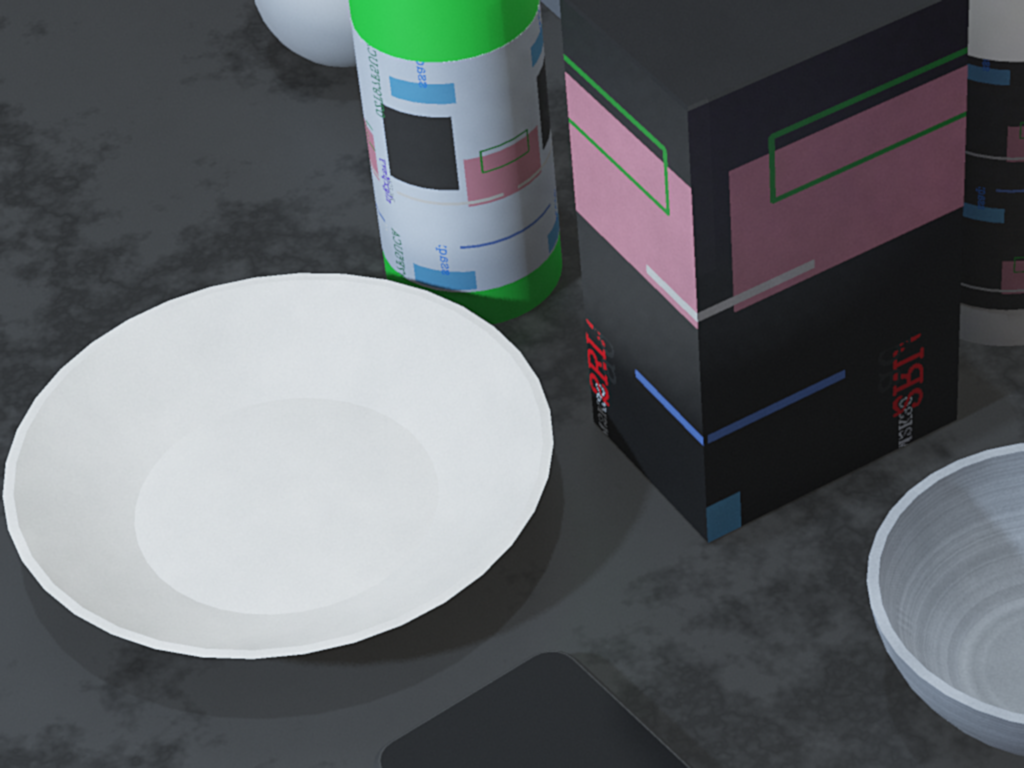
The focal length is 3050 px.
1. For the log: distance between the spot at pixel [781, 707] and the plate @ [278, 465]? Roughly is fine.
~18 centimeters
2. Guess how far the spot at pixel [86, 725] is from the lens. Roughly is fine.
~86 centimeters
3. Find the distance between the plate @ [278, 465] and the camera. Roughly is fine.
~93 centimeters
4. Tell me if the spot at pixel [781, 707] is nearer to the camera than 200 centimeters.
yes
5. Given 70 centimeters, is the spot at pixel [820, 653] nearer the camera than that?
no
